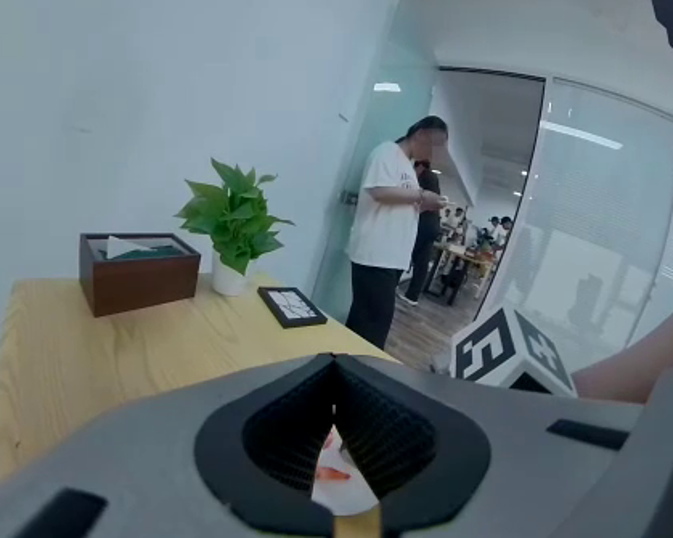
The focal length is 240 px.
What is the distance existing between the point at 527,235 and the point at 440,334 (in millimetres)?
1364

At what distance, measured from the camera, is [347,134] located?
1.14m

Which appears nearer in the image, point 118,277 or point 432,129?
point 118,277

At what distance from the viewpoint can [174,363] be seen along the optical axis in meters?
0.30

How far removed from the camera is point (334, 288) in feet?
4.94

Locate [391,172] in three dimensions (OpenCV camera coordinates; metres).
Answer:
(0.272, -0.471, 1.115)

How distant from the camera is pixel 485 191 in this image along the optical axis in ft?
9.70

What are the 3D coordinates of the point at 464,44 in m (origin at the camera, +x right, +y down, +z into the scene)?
(1.084, -1.801, 1.346)

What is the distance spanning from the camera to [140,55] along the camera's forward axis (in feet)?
1.27

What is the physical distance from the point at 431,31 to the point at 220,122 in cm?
214.2

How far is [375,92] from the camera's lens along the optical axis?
1152 mm

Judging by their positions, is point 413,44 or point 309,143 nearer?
point 309,143

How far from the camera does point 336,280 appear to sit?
4.892 feet

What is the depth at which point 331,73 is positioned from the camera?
89.6cm

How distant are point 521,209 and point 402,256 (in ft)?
3.19

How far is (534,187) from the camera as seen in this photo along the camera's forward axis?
4.343 feet

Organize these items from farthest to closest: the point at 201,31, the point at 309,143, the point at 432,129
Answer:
the point at 432,129 > the point at 309,143 > the point at 201,31

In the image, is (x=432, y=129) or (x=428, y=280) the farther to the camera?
(x=428, y=280)

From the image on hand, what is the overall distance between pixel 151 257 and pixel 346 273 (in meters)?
1.25

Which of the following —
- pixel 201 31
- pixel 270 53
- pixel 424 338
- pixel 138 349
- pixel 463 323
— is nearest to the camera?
pixel 138 349

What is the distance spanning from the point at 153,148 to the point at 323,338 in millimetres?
714

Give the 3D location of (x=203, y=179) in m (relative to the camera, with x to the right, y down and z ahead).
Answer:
(-0.456, -0.297, 0.722)

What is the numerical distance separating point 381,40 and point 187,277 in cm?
153.1
